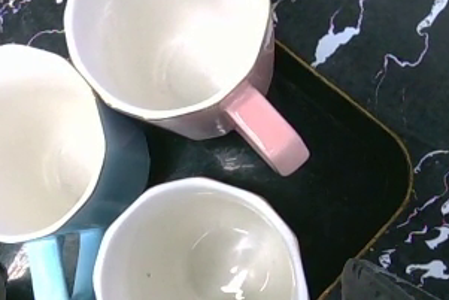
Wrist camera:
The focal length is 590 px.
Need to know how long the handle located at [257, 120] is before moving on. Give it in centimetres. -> 3.9 cm
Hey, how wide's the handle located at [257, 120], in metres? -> 0.017 m
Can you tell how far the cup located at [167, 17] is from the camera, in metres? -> 0.297 m
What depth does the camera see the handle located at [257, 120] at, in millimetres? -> 231 mm
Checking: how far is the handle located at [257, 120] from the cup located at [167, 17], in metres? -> 0.097 m
